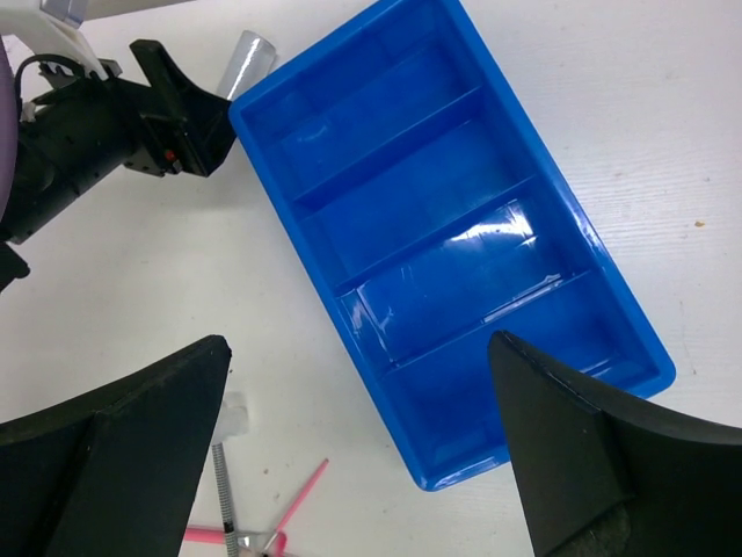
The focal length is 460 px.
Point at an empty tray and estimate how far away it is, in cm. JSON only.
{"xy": [406, 197], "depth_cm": 42.0}
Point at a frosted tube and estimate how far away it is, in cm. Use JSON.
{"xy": [247, 56], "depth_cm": 42.2}
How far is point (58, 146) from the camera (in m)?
0.29
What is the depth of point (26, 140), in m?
0.28
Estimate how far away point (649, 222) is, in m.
0.38
